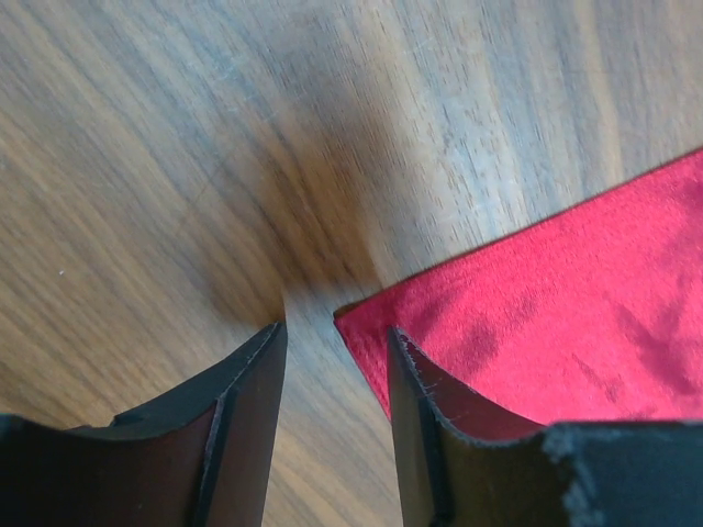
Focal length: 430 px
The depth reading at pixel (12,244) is 13.3 centimetres.
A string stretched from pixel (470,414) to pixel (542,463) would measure 4.5 centimetres.
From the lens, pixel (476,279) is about 14.5 centimetres away.
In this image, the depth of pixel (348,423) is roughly 17.2 centimetres.
